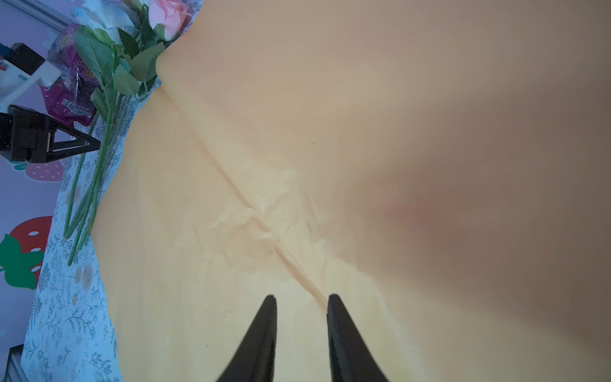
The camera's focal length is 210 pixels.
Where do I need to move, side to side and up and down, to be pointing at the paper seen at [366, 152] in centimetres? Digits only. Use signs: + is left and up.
-5.2, 3.5
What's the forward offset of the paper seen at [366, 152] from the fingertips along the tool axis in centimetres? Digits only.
9.8
